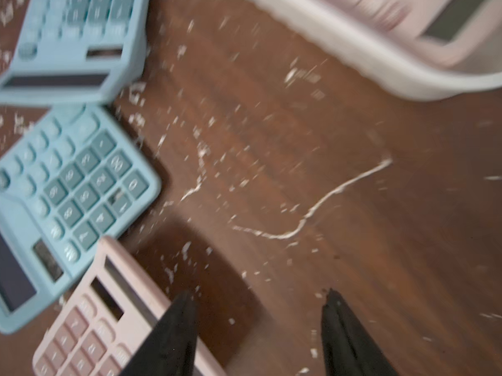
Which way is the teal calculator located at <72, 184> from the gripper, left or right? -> Hmm, left.
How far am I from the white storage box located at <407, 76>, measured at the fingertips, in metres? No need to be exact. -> Looks like 0.12 metres.
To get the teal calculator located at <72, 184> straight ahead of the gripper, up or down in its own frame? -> Move down.
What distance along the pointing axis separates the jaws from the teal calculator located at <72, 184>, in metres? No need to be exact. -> The teal calculator located at <72, 184>: 0.12 metres.
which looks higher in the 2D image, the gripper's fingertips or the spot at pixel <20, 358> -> In the 2D image, the gripper's fingertips appear higher than the spot at pixel <20, 358>.
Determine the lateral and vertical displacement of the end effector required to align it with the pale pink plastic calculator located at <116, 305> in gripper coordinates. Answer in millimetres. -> Go 97 millimetres left and 88 millimetres down.
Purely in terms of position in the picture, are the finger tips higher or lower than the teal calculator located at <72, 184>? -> In the picture, the finger tips appear lower than the teal calculator located at <72, 184>.
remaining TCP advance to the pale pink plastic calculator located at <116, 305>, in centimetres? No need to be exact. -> Around 6 centimetres forward.
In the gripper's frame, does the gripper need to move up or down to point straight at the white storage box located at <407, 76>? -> Move up.
